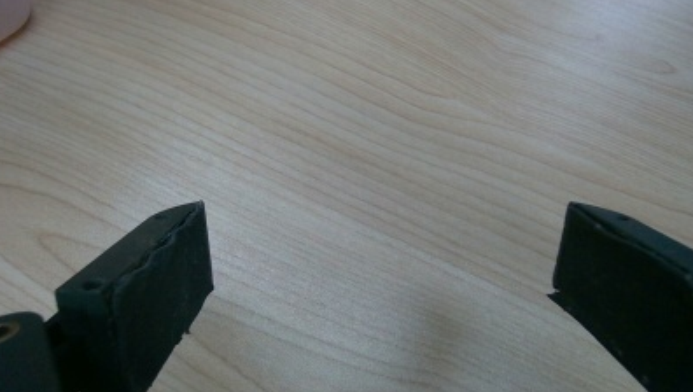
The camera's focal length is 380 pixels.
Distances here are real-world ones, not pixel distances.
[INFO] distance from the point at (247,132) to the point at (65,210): 66 millimetres
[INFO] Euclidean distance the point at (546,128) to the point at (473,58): 49 millimetres
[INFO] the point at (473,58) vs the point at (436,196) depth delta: 40 millimetres
